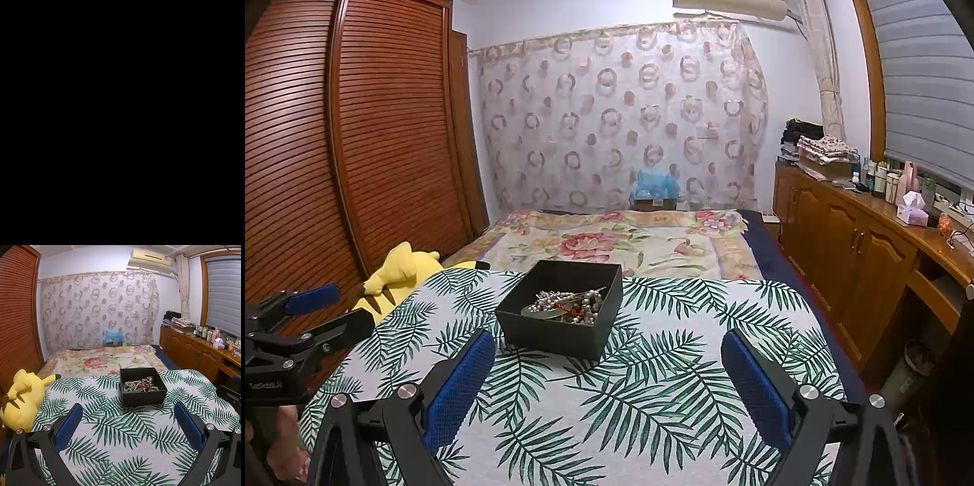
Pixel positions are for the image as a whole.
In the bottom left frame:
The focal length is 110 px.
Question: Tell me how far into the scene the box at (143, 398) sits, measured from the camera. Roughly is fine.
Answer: about 0.3 m

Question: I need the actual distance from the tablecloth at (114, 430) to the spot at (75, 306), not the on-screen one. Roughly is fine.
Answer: about 2.1 m

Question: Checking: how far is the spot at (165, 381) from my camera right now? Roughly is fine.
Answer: about 0.4 m

